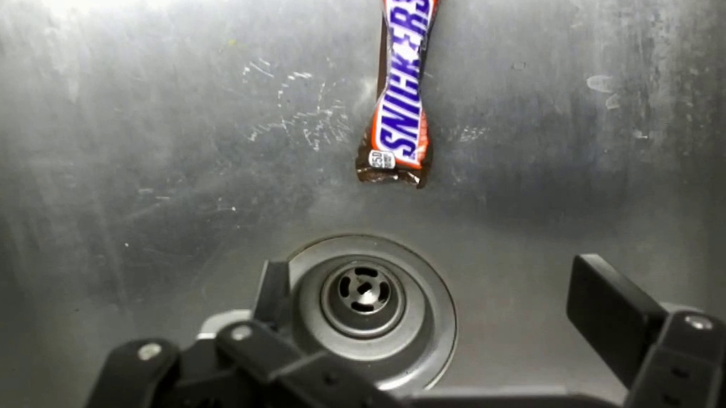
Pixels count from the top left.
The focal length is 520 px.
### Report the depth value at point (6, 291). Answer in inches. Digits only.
11.1

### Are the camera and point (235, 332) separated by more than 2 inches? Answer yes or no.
yes

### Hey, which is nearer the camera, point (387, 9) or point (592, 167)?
point (387, 9)

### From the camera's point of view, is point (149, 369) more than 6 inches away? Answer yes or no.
no

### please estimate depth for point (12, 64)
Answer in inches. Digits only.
10.5

